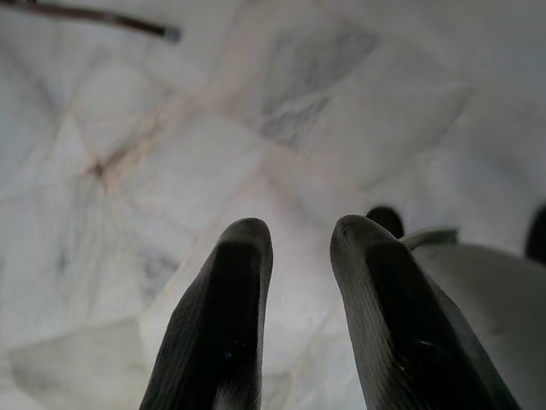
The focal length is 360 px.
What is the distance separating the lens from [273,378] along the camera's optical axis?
673 mm

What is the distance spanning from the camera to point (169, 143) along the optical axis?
2.303 ft

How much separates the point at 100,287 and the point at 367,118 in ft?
2.060

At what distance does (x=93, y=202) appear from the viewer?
2.461 ft

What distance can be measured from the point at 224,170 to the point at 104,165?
0.270 m

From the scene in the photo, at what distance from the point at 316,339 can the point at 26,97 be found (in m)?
0.829

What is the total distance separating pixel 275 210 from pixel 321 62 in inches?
10.83

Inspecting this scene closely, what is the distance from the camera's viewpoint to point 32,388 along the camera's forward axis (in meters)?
0.832

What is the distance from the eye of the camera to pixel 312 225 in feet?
2.123

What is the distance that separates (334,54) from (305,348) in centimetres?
52.9

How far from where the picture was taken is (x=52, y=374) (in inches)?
32.09

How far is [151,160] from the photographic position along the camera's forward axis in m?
0.712

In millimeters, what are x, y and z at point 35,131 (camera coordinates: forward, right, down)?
(816, -538, -167)

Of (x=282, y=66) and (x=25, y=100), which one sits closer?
(x=282, y=66)

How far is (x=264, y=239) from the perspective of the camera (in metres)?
0.083

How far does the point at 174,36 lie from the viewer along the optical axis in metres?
0.711

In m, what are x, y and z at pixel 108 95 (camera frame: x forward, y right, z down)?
(0.766, -0.350, -0.234)

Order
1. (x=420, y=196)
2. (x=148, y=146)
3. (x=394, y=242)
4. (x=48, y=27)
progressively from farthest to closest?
(x=48, y=27)
(x=148, y=146)
(x=420, y=196)
(x=394, y=242)

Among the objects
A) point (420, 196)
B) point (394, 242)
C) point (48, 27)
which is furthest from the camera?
point (48, 27)

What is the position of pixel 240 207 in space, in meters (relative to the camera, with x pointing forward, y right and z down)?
(0.672, -0.059, 0.005)

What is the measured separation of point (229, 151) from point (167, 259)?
244 mm

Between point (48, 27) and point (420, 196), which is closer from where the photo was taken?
point (420, 196)

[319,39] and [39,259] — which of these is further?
[39,259]
